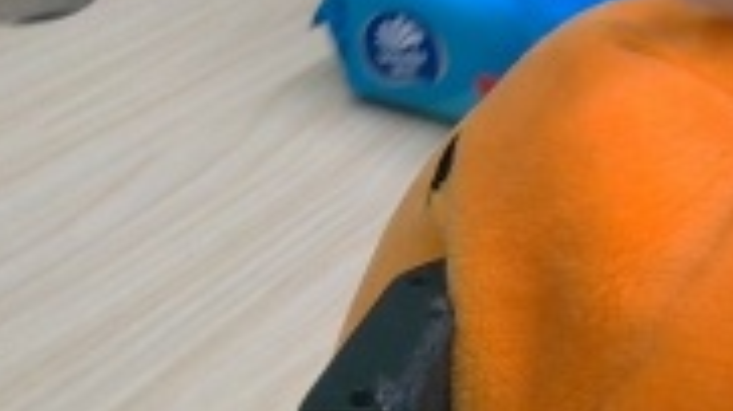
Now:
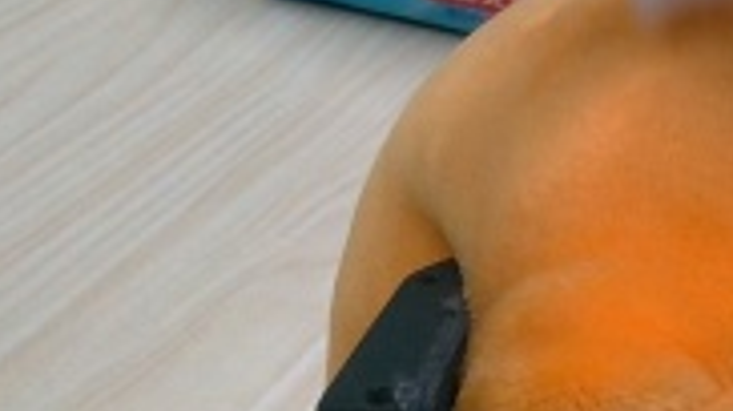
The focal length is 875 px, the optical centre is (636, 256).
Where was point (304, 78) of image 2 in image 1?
[379, 177]
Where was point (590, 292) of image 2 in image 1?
moved
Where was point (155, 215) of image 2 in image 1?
[239, 297]
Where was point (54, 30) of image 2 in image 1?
[161, 123]
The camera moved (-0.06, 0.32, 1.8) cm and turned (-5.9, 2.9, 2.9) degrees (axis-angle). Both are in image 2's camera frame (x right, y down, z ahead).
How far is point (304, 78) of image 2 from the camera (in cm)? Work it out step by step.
Same point in image 1: (379, 177)
Lens distortion: small
With the camera's turn undone = (379, 177) rotated by (5.9, -2.9, -2.9) degrees = (320, 98)
Parallax in y = 98 - 78 = 20 px
Pixels from centre = 98 - 256 = -158 px
Depth = (focal length * move down - pixels from centre * move ahead) / parallax = (875 * 0.32 - (-158) * 1.8) / 20 = (280 - (-284.4)) / 20 = 564.4 / 20 = 28.2 cm
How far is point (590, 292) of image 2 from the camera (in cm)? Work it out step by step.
Same point in image 1: it moved, so can't triangulate
Depth: about 7.6 cm
